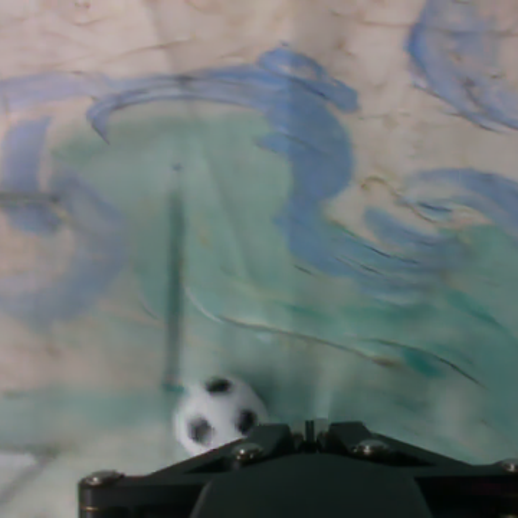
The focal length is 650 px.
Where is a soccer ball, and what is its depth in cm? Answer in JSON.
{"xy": [222, 409], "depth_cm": 24.7}
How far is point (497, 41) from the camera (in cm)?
26.3
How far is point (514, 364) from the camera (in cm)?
26.9
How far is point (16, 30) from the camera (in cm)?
27.1
